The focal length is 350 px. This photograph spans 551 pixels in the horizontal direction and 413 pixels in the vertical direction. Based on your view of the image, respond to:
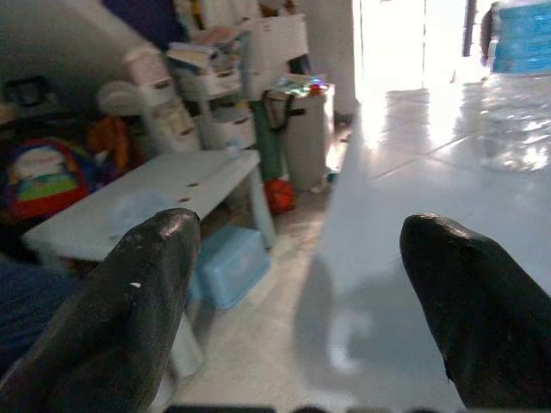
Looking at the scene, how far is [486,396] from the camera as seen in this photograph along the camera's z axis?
0.211 ft

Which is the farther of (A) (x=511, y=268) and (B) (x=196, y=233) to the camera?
(B) (x=196, y=233)

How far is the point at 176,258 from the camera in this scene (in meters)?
0.081

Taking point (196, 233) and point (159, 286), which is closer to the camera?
point (159, 286)

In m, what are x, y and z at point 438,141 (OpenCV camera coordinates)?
(0.195, -0.078, 0.424)

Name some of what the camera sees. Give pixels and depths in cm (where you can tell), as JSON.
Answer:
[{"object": "bottle", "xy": [521, 43], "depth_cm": 27.5}, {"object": "bin", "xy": [296, 129]}]

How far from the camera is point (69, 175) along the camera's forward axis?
1.182 meters

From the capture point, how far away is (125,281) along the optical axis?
6.3cm

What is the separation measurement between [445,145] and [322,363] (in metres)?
0.322

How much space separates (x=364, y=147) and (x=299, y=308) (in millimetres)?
287

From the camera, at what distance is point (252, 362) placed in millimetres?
969

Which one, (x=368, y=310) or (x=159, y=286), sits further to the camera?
(x=368, y=310)

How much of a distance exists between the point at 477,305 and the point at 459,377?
17mm

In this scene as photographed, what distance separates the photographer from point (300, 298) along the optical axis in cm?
22.3

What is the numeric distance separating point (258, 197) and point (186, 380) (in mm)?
665

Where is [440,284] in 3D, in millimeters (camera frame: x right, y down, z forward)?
(37, 18, 81)

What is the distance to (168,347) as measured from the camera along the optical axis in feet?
0.257

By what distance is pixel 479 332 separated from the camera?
0.066 m
